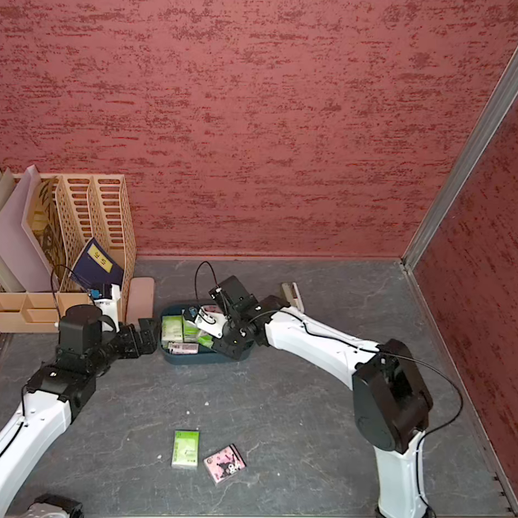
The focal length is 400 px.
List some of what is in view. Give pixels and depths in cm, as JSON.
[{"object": "pink tissue pack bottom", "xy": [229, 460], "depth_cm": 82.7}, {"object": "dark blue booklet", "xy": [94, 268], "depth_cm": 106.8}, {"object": "lilac folder", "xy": [8, 231], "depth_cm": 92.0}, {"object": "gold patterned book", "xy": [43, 223], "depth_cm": 101.8}, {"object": "pink pencil case", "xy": [141, 304], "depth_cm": 109.7}]
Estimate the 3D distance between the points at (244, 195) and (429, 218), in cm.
52.7
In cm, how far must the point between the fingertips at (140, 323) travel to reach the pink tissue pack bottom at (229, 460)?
33.8
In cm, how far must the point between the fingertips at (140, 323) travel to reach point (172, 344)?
16.9
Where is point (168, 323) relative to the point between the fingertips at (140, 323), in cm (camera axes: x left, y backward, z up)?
-4.4, -17.1, -1.2
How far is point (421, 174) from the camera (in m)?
1.046
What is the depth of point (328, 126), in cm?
93.9
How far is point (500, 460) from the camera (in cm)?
90.7
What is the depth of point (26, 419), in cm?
52.0
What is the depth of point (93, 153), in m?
0.998
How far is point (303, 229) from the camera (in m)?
1.191
